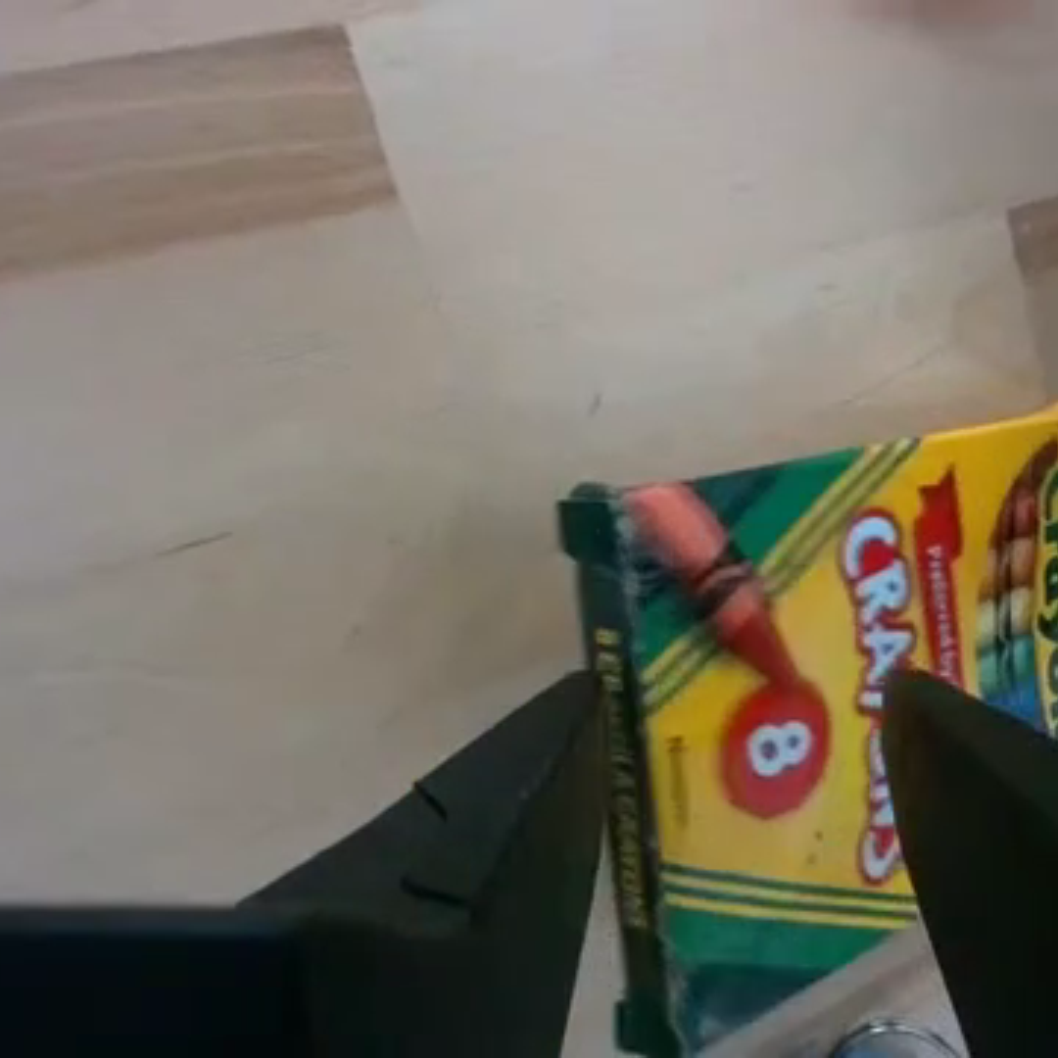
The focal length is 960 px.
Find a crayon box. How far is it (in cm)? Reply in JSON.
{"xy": [786, 577], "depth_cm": 12.3}
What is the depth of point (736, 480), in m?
0.119
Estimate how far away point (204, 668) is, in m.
0.119
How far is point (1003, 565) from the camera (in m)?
0.149
